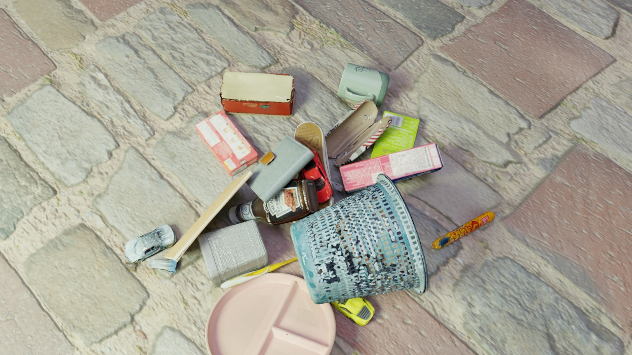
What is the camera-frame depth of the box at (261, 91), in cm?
105.3
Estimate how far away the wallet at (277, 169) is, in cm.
87.5
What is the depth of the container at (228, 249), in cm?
87.6
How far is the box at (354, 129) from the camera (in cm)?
99.6
